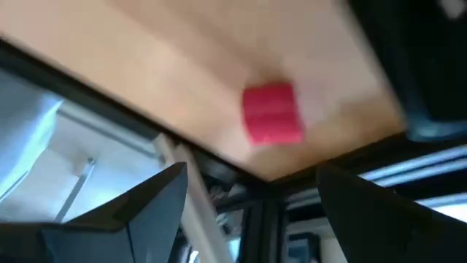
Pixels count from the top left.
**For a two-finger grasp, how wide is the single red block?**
30 mm

